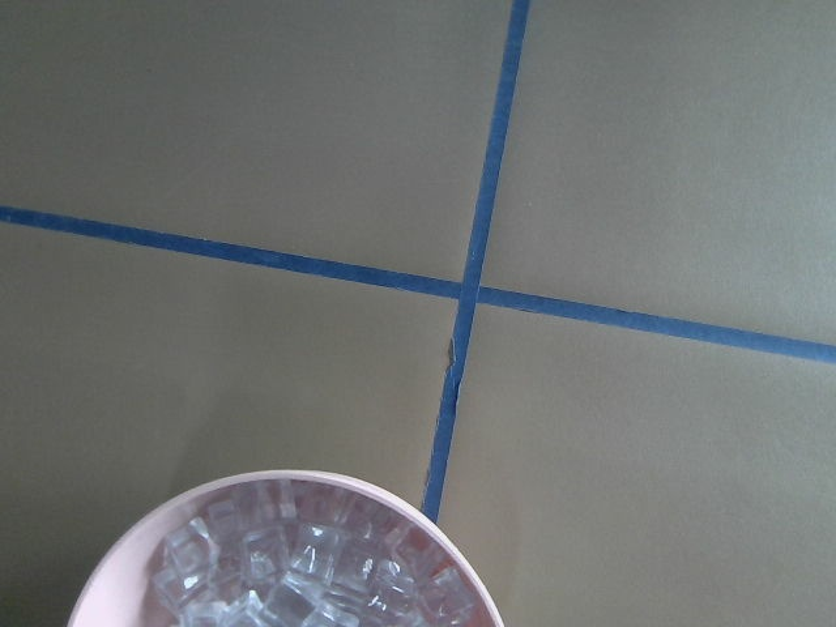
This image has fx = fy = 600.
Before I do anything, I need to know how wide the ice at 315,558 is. Around 2.1 cm across.
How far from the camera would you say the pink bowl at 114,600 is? It's 28.6 cm away.
